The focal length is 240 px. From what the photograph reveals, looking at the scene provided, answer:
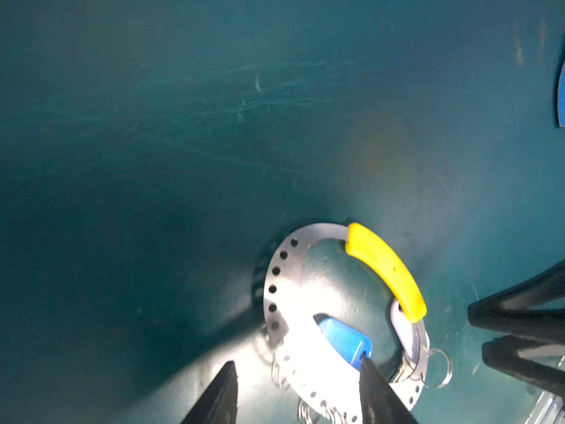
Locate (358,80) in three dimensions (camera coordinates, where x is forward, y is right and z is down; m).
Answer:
(0.131, 0.042, -0.067)

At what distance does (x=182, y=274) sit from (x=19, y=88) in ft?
0.25

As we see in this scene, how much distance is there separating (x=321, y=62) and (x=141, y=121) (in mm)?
86

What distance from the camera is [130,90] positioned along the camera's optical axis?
0.09m

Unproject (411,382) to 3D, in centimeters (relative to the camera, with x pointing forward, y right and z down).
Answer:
(14.4, 8.5, 10.4)

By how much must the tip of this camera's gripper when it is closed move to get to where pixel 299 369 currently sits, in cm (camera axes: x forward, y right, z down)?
(2.0, 0.2, 1.6)

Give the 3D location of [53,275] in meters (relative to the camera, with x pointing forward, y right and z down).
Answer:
(0.084, -0.077, 0.020)

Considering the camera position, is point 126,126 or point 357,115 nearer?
point 126,126

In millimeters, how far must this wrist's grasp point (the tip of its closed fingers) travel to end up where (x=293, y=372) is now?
26

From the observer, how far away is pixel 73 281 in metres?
0.09

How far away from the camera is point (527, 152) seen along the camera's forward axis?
0.666ft

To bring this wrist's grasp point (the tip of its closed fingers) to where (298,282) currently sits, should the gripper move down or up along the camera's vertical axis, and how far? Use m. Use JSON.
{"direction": "up", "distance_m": 0.023}

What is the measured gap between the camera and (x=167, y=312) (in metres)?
0.10

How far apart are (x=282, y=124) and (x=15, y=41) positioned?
0.293ft

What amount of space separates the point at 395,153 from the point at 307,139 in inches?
2.40

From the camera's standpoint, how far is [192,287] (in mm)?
101

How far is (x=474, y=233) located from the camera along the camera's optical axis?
175 millimetres

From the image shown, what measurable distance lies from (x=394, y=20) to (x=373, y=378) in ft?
0.56

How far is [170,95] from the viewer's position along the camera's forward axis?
97 millimetres

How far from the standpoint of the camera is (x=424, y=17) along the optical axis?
149 millimetres

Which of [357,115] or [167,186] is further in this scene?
[357,115]

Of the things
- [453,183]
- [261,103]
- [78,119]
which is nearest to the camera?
[78,119]

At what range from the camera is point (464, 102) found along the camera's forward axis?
0.17m

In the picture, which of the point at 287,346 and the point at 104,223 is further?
the point at 287,346

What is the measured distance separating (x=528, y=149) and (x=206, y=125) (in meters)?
0.27

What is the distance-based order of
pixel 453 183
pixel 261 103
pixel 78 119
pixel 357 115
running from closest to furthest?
pixel 78 119 → pixel 261 103 → pixel 357 115 → pixel 453 183

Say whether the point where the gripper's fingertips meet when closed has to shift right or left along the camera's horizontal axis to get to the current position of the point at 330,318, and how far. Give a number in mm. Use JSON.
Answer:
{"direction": "right", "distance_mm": 20}
